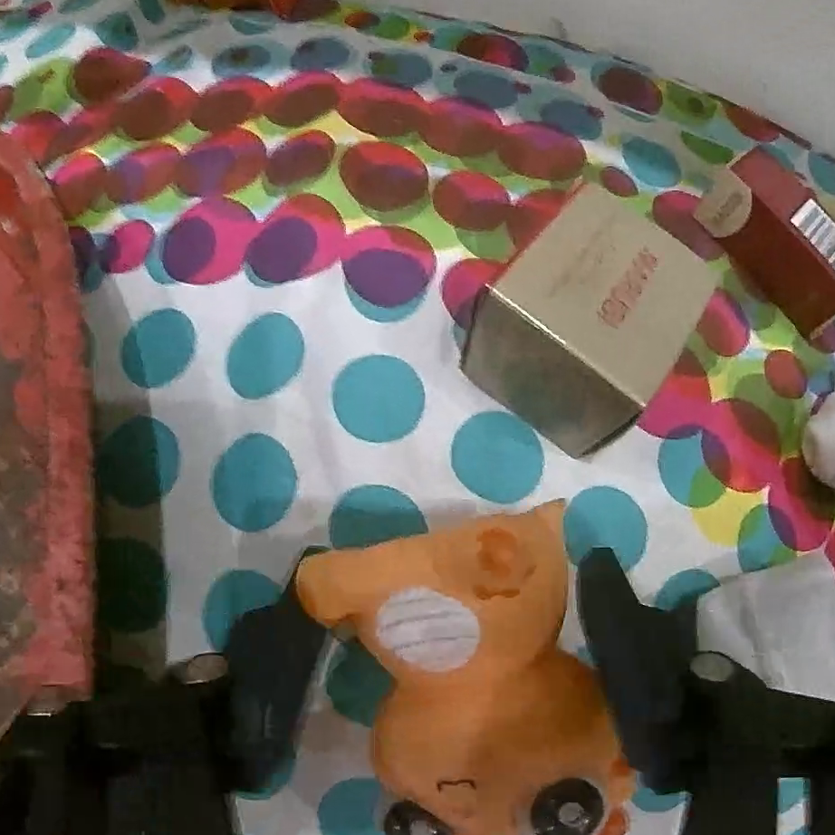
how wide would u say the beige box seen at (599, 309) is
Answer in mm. 40
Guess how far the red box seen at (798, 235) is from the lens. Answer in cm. 15.1
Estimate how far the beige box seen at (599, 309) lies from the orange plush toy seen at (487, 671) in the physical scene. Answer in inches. 2.9
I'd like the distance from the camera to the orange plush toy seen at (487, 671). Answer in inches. 3.5
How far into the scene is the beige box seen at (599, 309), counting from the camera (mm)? 113
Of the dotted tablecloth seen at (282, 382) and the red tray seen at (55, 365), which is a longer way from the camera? dotted tablecloth
